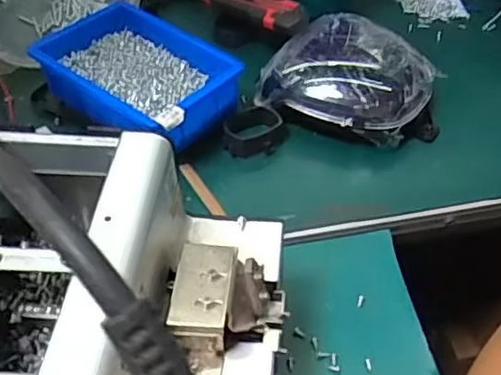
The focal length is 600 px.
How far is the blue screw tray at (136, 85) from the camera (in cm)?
49.2
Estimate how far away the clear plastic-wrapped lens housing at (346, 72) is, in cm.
51.5
